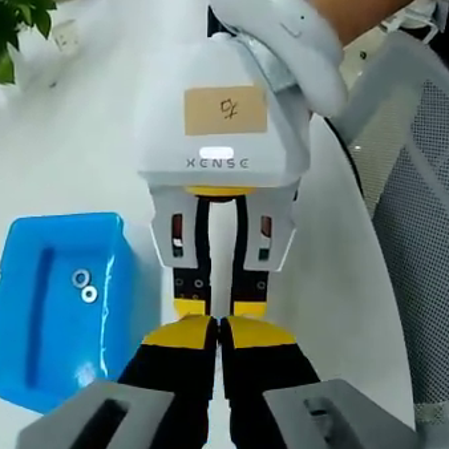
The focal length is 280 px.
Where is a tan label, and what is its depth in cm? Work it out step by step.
Pixel: (215, 109)
Endpoints: (185, 112), (266, 108)
Span in the image = √((266 - 185)² + (112 - 108)²) = 81 px
True span ≈ 2.5 cm
Distance = focal length × true span / span in the image = 280 × 2.5 / 81 = 8.6 cm
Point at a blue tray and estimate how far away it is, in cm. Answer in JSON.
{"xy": [56, 342], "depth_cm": 19.7}
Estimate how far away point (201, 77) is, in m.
0.085
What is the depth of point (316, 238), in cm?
25.4
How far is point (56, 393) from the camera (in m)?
0.165
